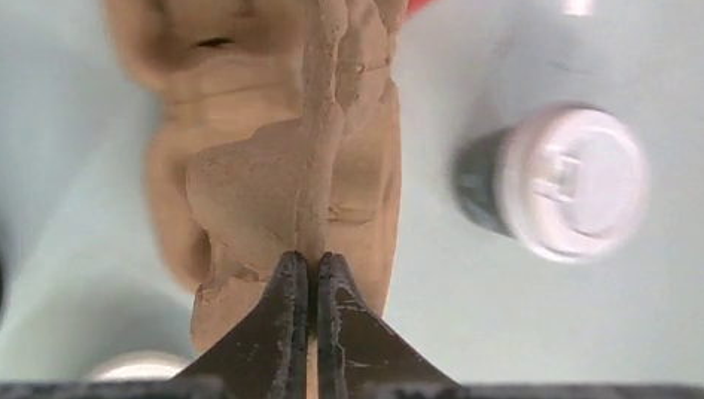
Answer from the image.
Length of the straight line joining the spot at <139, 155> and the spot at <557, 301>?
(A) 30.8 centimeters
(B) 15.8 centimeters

(A) 30.8 centimeters

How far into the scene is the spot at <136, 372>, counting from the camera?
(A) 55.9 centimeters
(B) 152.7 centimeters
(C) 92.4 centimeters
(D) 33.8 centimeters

(D) 33.8 centimeters

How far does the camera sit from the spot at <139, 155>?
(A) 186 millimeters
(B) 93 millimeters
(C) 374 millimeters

(C) 374 millimeters

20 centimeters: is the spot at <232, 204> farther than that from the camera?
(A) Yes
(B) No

(B) No

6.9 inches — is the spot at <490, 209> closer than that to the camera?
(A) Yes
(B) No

(B) No

